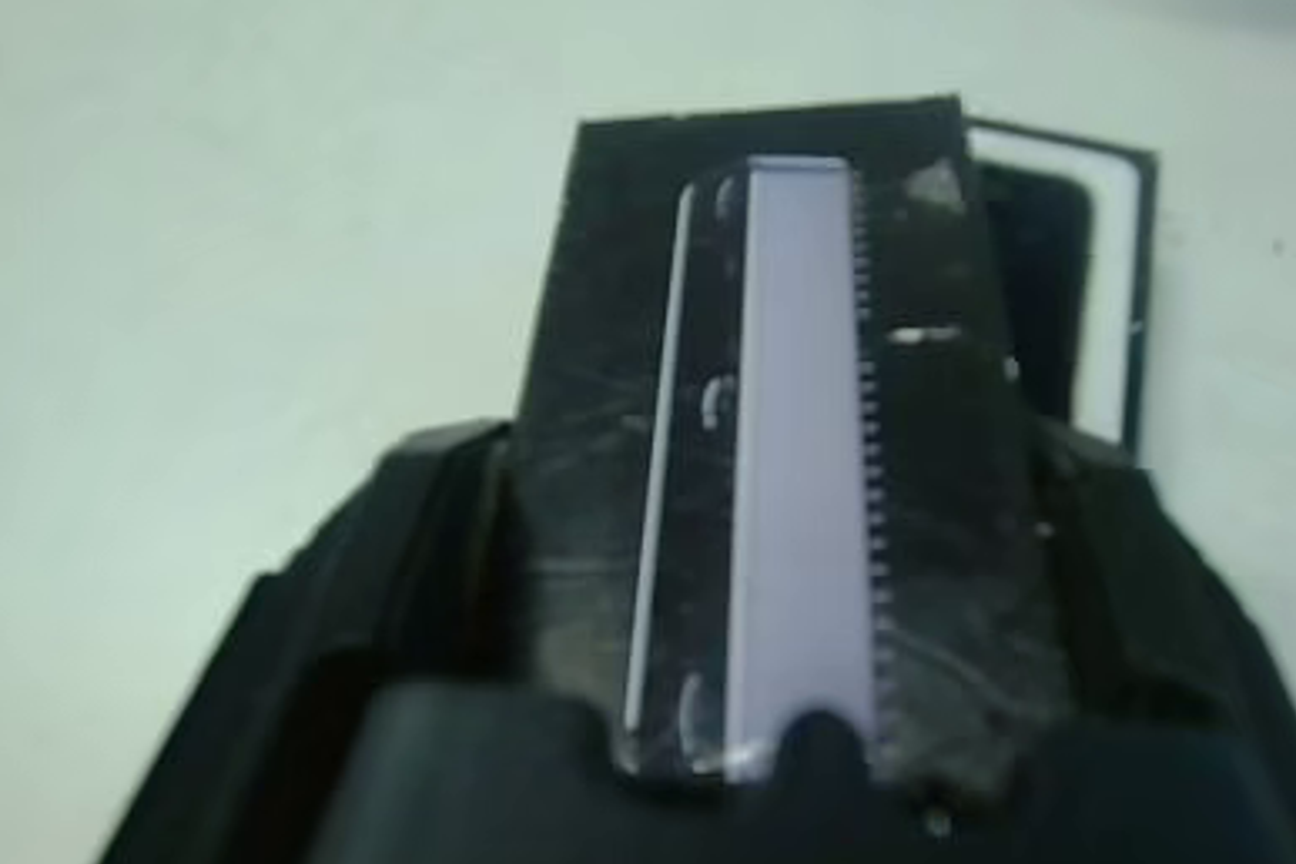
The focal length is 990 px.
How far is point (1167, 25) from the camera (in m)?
0.252
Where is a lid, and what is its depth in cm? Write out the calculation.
Location: (775, 473)
Edges: (509, 478), (1031, 449)
Span in the image = sqrt((1031 - 509)^2 + (478 - 449)^2) = 523 px
Real span: about 5.1 cm
Distance from the camera = focal length * real span / span in the image = 990 * 5.1 / 523 = 9.7 cm
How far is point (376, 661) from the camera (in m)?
0.075
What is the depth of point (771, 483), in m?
0.093
